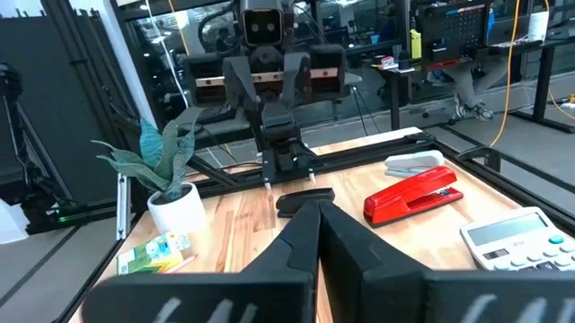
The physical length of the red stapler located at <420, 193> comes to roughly 16.9cm.
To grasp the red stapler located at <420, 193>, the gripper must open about 6.0cm.
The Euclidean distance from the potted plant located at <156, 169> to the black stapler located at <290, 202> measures 24.8cm.
